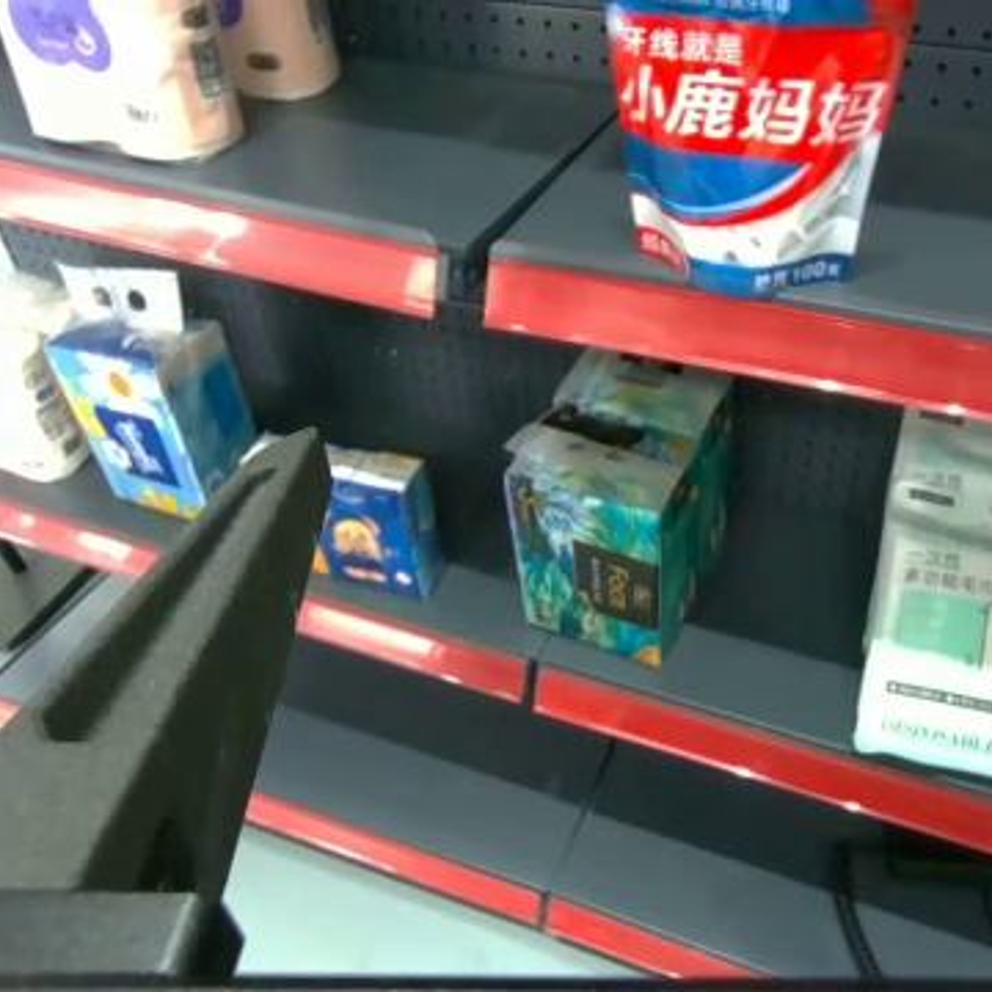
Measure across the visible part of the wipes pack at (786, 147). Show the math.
Real span ≈ 12.7 cm
Edge pixels: (626, 147), (877, 147)
Span in the image = 877 - 626 = 251 px
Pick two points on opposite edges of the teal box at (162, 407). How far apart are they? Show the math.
Real span ≈ 14.8 cm
Edge pixels: (91, 442), (236, 373)
Span in the image = √((236 - 91)² + (442 - 373)²) = 161 px
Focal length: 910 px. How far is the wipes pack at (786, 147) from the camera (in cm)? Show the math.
Depth = focal length · real span / span in the image = 910 · 12.7 / 251 = 46.0 cm
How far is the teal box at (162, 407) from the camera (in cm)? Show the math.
Depth = focal length · real span / span in the image = 910 · 14.8 / 161 = 83.7 cm
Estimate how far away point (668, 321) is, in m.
0.499
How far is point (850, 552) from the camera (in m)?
0.874
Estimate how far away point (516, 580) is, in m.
0.836
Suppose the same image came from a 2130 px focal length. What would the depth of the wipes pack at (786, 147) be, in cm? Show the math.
Depth = focal length · real span / span in the image = 2130 · 12.7 / 251 = 107.8 cm
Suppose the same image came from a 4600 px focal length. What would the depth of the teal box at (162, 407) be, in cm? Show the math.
Depth = focal length · real span / span in the image = 4600 · 14.8 / 161 = 422.9 cm
